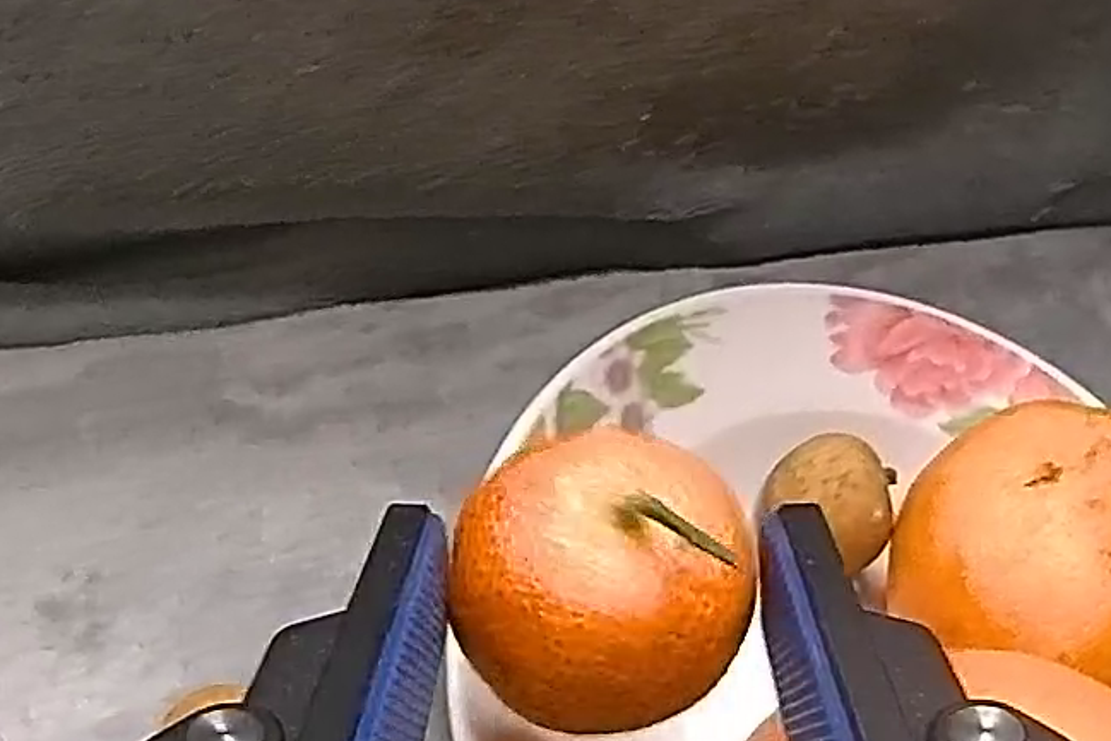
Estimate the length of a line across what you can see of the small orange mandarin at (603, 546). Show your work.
Physical size ~ 3.6 cm
Edges: (603, 425), (603, 735)
Apparent size = 735 - 425 = 310 px
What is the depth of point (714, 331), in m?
0.216
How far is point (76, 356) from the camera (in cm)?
19.9
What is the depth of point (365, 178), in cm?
20.1
